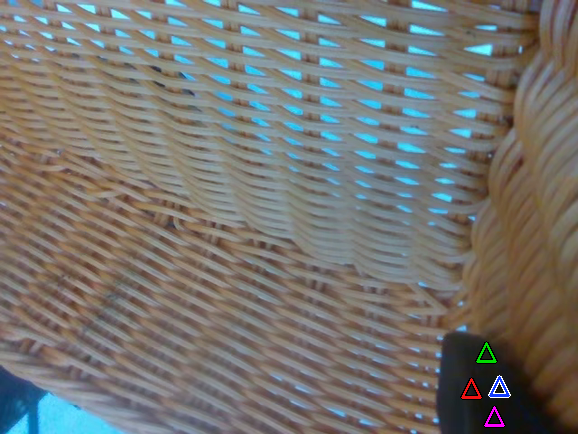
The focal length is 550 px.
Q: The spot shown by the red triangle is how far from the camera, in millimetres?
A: 99
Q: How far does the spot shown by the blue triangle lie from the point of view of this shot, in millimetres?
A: 98
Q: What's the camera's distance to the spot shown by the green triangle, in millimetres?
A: 109
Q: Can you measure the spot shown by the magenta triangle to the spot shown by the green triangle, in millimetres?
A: 21
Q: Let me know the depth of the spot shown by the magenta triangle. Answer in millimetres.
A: 90
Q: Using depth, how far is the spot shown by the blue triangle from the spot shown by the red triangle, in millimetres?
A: 5
